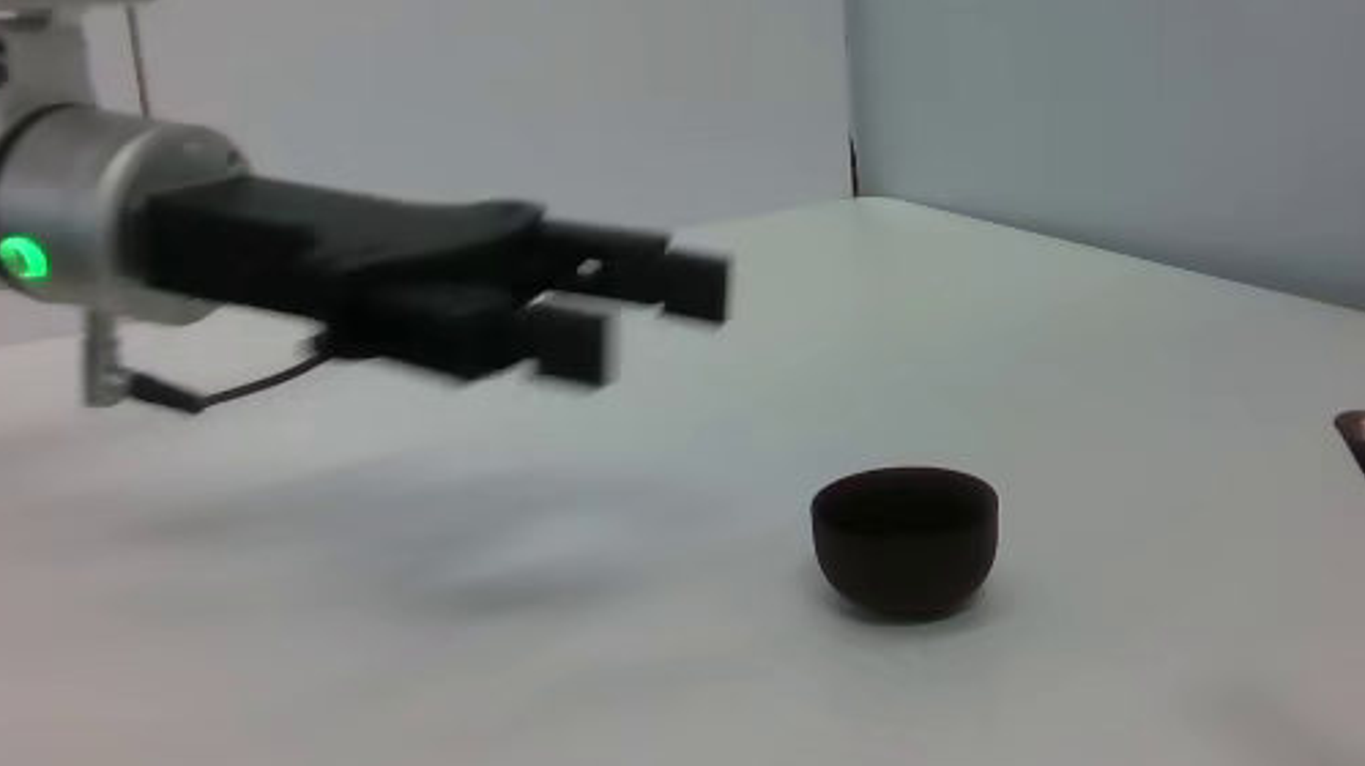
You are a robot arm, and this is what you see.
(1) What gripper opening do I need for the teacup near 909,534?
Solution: about 4.9 centimetres
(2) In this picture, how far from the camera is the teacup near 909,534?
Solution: about 45.8 centimetres
